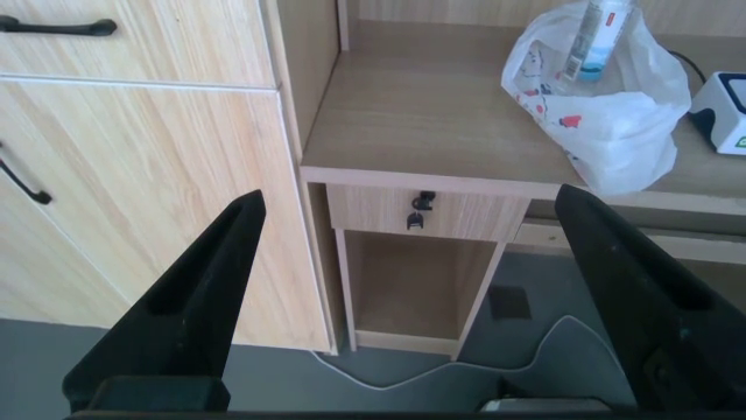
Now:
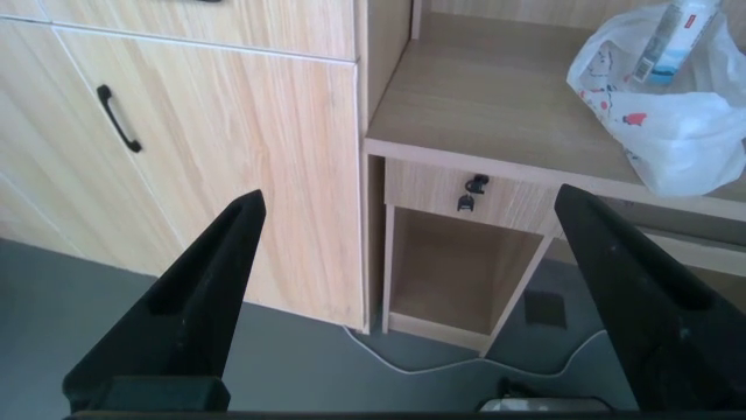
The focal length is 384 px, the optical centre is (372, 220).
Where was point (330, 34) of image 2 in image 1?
[244, 62]
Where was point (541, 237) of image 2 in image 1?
[495, 244]
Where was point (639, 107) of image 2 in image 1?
[573, 110]
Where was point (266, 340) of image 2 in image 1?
[229, 377]
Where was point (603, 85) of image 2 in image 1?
[537, 85]
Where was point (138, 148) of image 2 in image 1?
[47, 199]
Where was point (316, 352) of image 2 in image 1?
[284, 383]
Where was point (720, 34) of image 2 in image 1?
[638, 27]
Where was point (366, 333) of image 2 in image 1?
[334, 354]
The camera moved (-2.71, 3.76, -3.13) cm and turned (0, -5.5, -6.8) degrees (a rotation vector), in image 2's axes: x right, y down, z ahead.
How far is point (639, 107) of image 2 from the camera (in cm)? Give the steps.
Match in image 1: (573, 110)
Lens distortion: small
Corrected for the turn = (573, 110) rotated by (0, 5.5, 6.8) degrees = (635, 132)
Parallax in y = 132 - 107 = 25 px
Pixels from centre = 132 - 220 = -88 px
Depth = (focal length · move down - pixels from centre · move ahead) / parallax = (384 · 3.76 - (-88) · (-3.13)) / 25 = (1443.84 - 275.44) / 25 = 1168.4 / 25 = 46.7 cm
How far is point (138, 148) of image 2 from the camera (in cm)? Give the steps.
Match in image 1: (47, 199)
Lens distortion: small
Corrected for the turn = (47, 199) rotated by (0, 5.5, 6.8) degrees = (110, 167)
Parallax in x = 110 - 138 = -28 px
Pixels from centre = 110 - 372 = -262 px
Depth = (focal length · move right - pixels from centre · move ahead) / parallax = (384 · (-2.71) - (-262) · (-3.13)) / (-28) = (-1040.64 - 820.06) / (-28) = -1860.7 / (-28) = 66.5 cm
